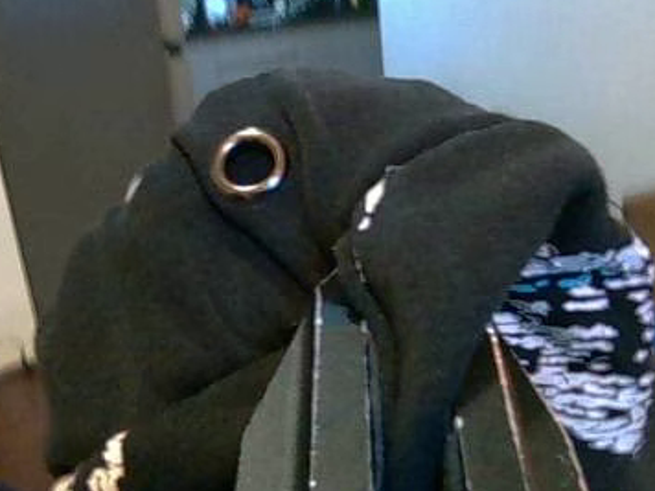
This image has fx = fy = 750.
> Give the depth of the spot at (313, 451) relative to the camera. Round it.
roughly 7 centimeters
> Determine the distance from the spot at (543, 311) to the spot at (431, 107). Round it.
roughly 3 centimeters
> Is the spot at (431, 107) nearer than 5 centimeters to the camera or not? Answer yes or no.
no
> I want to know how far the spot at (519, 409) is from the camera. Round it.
roughly 8 centimeters
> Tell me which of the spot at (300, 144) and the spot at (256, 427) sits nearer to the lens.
the spot at (256, 427)
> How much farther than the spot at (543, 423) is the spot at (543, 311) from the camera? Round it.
roughly 3 centimeters
